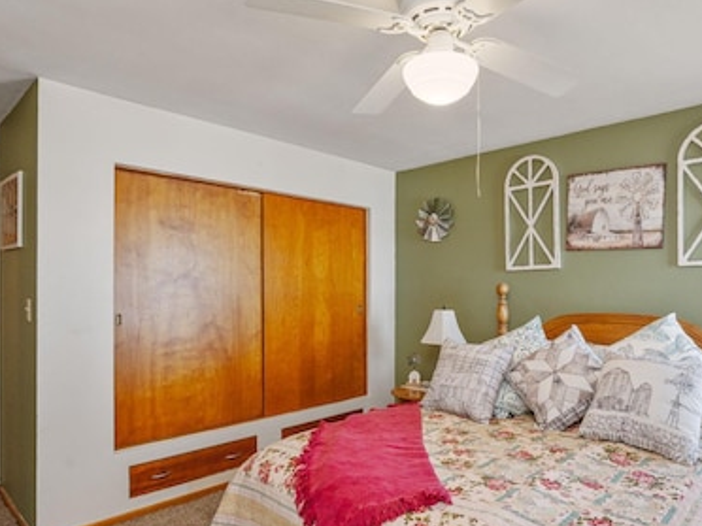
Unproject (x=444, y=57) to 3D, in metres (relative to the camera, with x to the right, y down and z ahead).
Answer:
(0.31, -0.65, 1.66)

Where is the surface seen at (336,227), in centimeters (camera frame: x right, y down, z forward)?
(-9, -28, 422)

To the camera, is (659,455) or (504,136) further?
(504,136)

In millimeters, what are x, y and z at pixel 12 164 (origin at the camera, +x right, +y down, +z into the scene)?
(-1973, -559, 3260)

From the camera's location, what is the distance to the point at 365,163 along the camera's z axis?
171 inches

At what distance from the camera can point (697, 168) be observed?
2817mm

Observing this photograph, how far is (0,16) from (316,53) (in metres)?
1.23

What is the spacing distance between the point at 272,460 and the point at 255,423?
1713 millimetres

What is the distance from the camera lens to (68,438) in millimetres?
2802

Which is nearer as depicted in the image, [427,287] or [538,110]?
[538,110]

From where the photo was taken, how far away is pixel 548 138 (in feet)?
11.5

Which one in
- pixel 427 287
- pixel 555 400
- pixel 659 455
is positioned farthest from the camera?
pixel 427 287

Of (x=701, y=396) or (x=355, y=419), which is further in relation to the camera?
(x=355, y=419)

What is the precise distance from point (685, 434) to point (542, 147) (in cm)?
227

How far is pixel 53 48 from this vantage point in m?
2.47

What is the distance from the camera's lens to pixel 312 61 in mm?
2455

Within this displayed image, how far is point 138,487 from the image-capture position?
9.94 ft

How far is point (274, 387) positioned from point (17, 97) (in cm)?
233

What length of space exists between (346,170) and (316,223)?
53 cm

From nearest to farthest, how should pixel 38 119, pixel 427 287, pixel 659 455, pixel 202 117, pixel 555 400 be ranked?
pixel 659 455
pixel 555 400
pixel 38 119
pixel 202 117
pixel 427 287

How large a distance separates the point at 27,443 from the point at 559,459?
2741 mm

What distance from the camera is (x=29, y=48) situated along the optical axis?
8.14ft

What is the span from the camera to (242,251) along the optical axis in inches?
143
